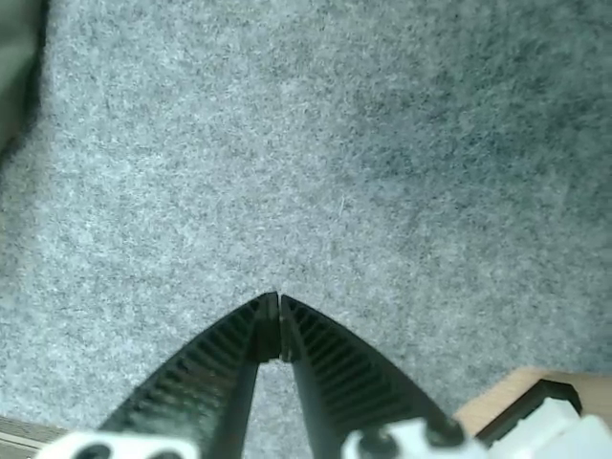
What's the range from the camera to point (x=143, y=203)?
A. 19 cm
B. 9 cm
A
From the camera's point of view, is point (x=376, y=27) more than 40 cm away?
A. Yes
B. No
B
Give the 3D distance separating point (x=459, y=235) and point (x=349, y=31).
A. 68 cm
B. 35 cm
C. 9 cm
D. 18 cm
C
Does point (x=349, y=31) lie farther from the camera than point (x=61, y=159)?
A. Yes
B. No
B
